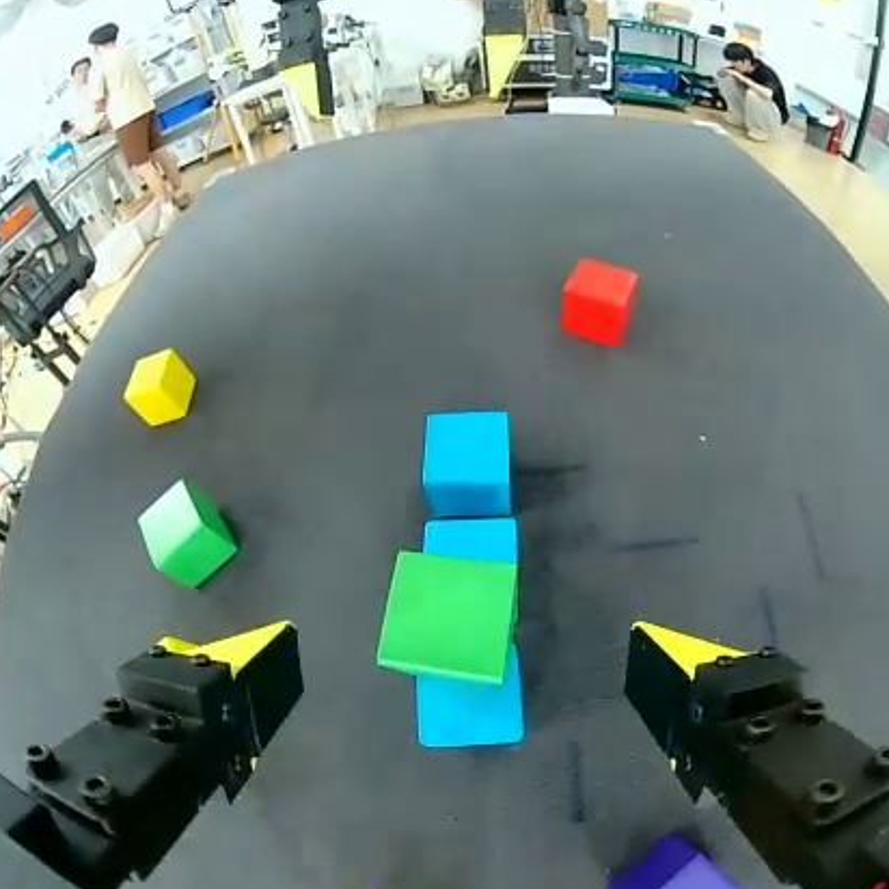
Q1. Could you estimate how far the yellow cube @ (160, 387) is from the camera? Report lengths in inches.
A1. 8.0 in

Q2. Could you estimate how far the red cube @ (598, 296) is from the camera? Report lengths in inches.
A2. 7.9 in

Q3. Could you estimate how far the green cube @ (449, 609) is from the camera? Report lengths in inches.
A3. 4.1 in

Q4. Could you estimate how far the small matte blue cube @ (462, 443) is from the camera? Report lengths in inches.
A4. 6.4 in

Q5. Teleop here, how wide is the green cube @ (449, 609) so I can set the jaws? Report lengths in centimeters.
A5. 3.0 cm

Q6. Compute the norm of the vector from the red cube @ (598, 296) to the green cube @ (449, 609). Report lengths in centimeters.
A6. 16.2 cm

